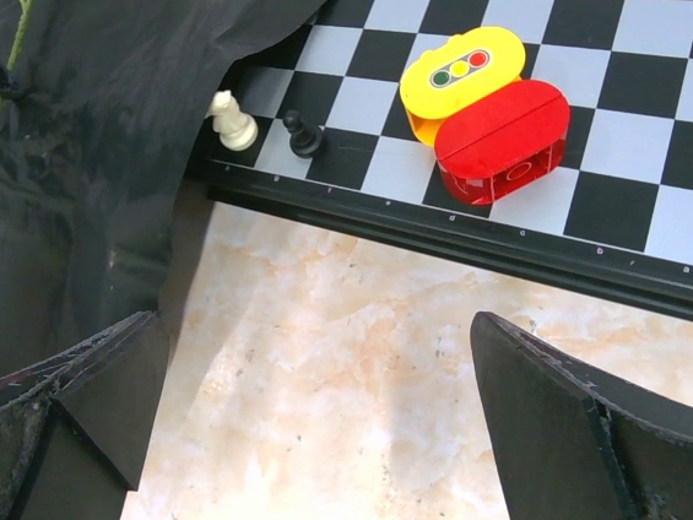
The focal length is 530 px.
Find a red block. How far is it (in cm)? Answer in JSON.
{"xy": [499, 142], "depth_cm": 24.7}
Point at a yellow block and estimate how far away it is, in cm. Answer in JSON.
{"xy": [460, 71], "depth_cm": 26.4}
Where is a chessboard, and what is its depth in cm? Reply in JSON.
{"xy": [648, 228], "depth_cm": 24.5}
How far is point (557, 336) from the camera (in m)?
0.277
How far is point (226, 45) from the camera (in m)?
0.313
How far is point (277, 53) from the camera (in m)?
0.348
